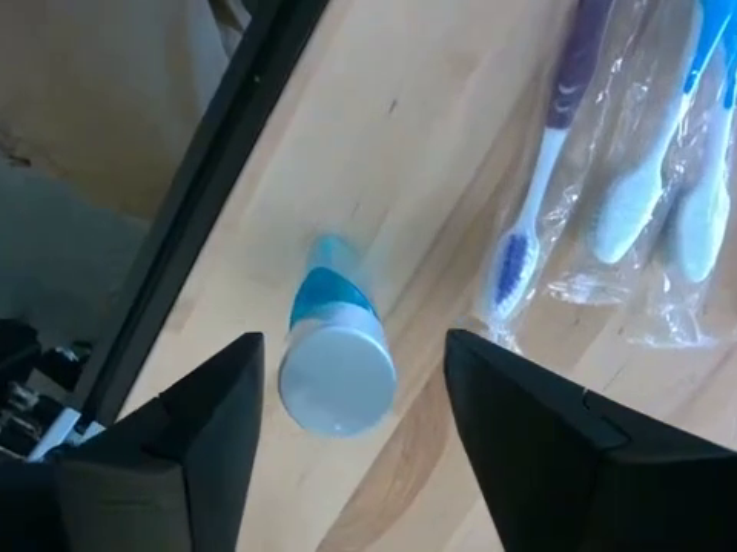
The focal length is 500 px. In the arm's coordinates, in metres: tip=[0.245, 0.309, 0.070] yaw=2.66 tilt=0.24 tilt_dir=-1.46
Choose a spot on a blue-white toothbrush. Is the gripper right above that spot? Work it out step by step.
Blue-white toothbrush: pixel (703, 204)
Spot straight below the gripper: (364, 358)
Offset right in the image: about 0.104 m
Offset up in the image: about 0.033 m
Image right, in the arm's axes = (cos(yaw), sin(yaw)) = (cos(2.66), sin(2.66)) = (-0.886, 0.463)
Image up, in the arm's axes = (-sin(yaw), cos(yaw)) = (-0.463, -0.886)
Move = offset right * image right + offset up * image up = 0.104 * (-0.886, 0.463) + 0.033 * (-0.463, -0.886) = (-0.107, 0.019) m
Goal = tip + move = (0.245, 0.309) + (-0.107, 0.019) = (0.138, 0.328) m
Distance to move = sqrt((-0.107)^2 + 0.019^2) = 0.109 m
Lined up (within 0.02 m)? 0.109 >= 0.02, so no
